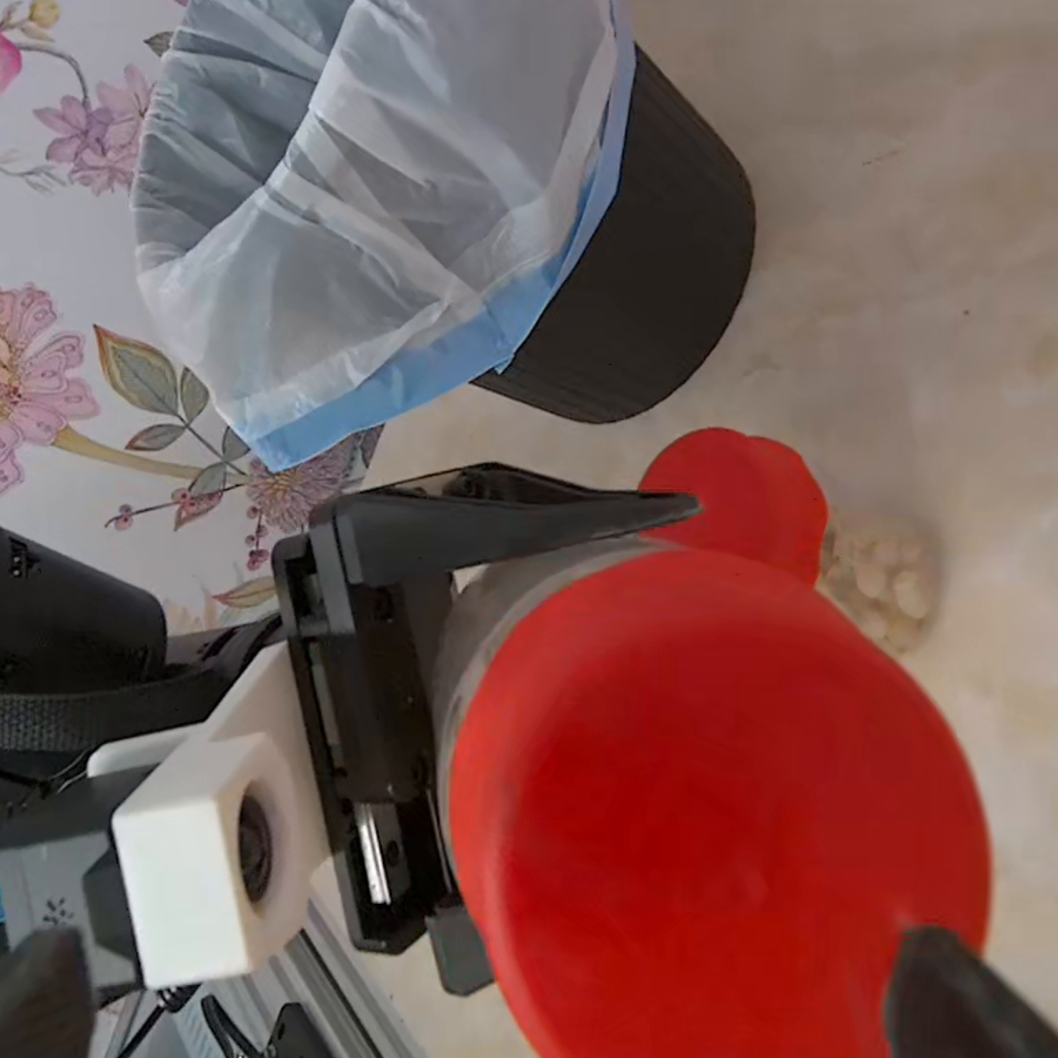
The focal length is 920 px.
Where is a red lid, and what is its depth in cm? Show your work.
Location: (714, 790)
Endpoints: (487, 944), (962, 754)
Span in the image = sqrt((962 - 487)^2 + (944 - 754)^2) = 512 px
Actual span: about 6.1 cm
Distance = focal length * actual span / span in the image = 920 * 6.1 / 512 = 11.0 cm
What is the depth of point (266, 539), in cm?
80.8
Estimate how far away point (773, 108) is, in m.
0.539
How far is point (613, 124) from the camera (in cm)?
39.2
